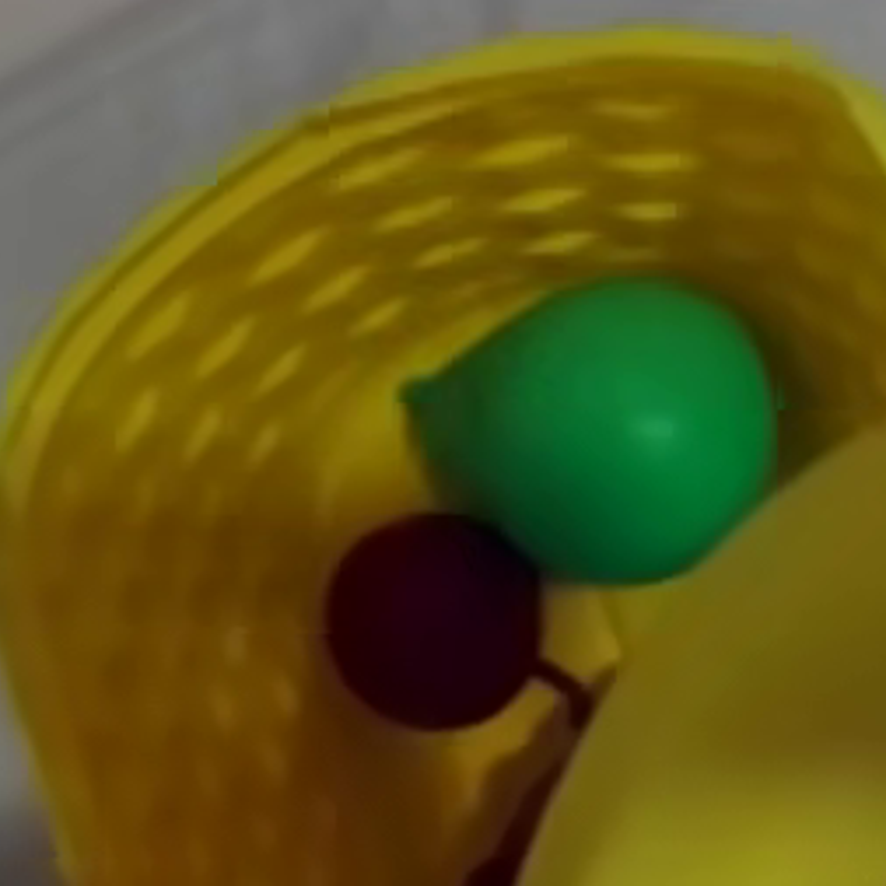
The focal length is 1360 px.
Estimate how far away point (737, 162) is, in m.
0.254
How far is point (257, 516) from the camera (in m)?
0.303
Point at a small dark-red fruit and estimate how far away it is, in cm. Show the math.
Pixel: (428, 614)
Opposite edges: (325, 646), (542, 601)
Size in the image = √((542 − 325)² + (646 − 601)²) = 222 px
Actual size ≈ 5.1 cm
Depth = focal length × actual size ÷ size in the image = 1360 × 5.1 ÷ 222 = 31.2 cm
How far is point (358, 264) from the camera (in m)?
0.277
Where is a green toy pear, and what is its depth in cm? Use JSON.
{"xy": [607, 428], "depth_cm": 27.5}
